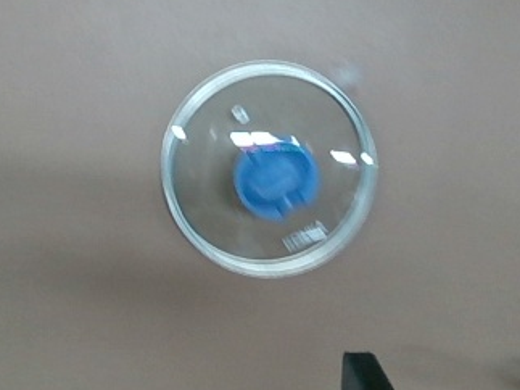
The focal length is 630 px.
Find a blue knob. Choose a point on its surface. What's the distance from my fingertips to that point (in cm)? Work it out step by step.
Where the fingertips would meet: at (160, 364), depth ≈ 16.4 cm
Blue knob: at (276, 176), depth ≈ 45.7 cm
Ahead = object depth − fingertip depth = 45.7 − 16.4 = 29.3 cm
Right of the fingertips ≈ 6.6 cm
Down from the fingertips ≈ -2.7 cm
Straight-line distance = √(ahead² + right² + down²) = √(29.3² + 6.6² + (-2.7)²) = 30.2 cm
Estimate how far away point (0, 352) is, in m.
0.51
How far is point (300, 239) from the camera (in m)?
0.52
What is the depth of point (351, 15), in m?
0.50
